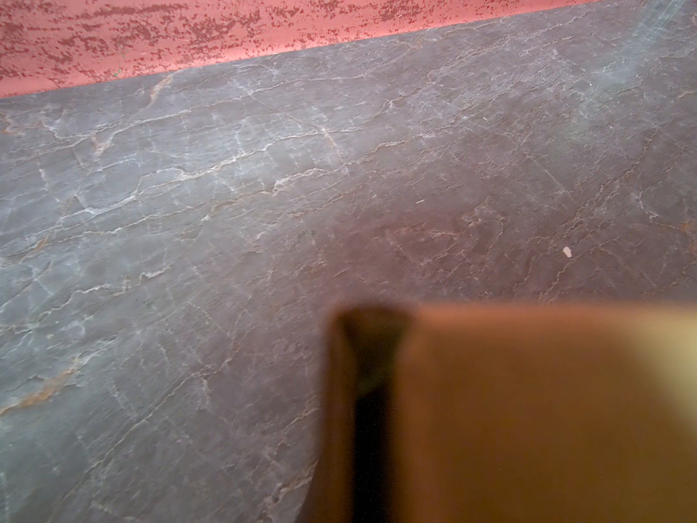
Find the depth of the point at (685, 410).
It's about 14 cm away.
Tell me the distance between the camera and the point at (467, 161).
About 23 cm.
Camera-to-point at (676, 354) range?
Close to 16 cm.
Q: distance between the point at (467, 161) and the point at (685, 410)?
About 18 cm, straight-line.
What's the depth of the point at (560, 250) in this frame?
Estimated at 19 cm.
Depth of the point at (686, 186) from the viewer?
Somewhere near 22 cm.
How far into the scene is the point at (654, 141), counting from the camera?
About 24 cm.
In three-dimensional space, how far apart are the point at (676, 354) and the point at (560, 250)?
Roughly 7 cm.
